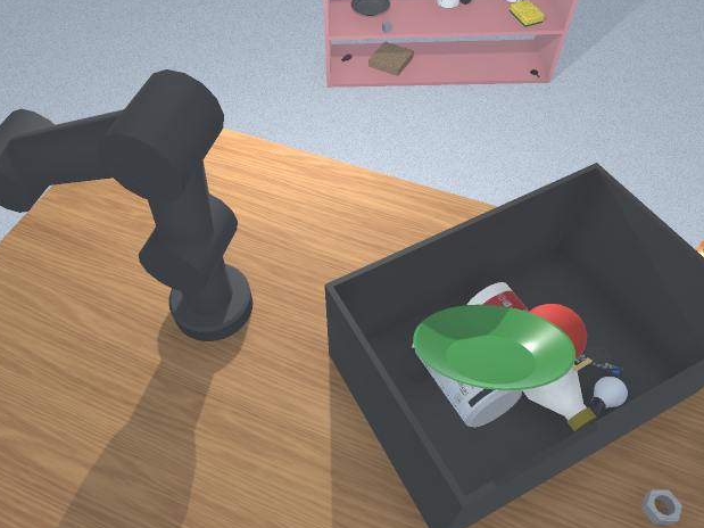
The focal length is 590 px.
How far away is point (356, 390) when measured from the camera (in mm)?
713

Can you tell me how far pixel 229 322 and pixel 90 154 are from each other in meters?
0.292

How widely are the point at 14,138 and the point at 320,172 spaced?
18.25 inches

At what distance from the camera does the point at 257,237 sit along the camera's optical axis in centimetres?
89.3

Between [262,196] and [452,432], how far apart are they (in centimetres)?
46.9

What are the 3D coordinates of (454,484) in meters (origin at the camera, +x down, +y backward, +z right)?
(0.193, -0.521, 0.089)

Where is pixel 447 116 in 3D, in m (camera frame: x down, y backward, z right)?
(-0.528, -2.125, 0.339)

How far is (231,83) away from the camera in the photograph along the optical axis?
2240 mm

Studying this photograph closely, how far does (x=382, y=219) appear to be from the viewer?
36.01 inches

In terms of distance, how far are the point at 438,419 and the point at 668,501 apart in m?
0.259

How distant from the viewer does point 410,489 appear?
2.187 ft

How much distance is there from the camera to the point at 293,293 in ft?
2.740

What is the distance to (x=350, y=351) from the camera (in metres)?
0.655

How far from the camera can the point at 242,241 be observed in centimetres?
88.8

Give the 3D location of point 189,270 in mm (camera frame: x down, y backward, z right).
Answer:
(7, -653, -185)

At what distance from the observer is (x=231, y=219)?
699 mm
